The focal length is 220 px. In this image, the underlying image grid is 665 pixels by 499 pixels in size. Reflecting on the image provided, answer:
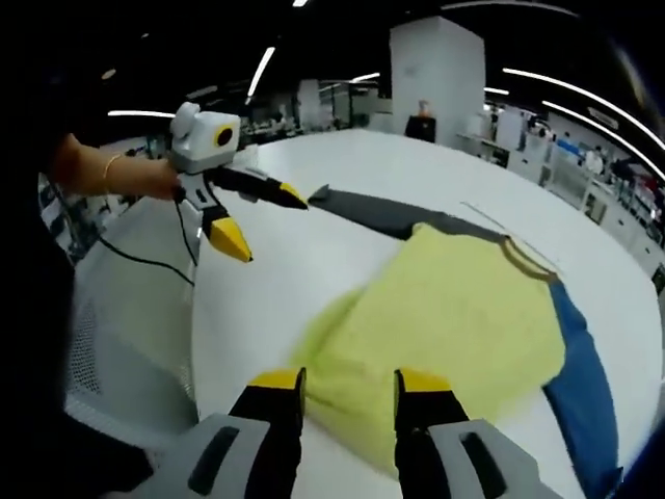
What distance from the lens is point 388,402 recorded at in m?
0.166

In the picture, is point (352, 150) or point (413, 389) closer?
point (413, 389)

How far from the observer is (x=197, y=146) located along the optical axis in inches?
6.44

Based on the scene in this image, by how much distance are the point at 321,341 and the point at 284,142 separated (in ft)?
5.102

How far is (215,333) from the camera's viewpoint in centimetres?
23.3

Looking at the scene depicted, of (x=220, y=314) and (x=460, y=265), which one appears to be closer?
(x=220, y=314)

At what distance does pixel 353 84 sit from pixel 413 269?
5373 millimetres

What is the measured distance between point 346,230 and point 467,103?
10.674 feet

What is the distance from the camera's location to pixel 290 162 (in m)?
0.807

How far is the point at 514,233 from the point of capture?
34.6 centimetres

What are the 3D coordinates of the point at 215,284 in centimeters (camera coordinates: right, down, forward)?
(-19.8, 2.6, 29.9)

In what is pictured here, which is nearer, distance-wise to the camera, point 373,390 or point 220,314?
point 373,390

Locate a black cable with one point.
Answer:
(144, 261)

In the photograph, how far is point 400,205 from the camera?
17.26 inches

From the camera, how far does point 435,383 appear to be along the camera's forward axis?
0.082 metres

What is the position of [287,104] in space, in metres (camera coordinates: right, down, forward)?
(-1.326, -3.804, 3.998)

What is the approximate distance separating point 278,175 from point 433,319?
0.676 metres

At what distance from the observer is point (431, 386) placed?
3.18 inches
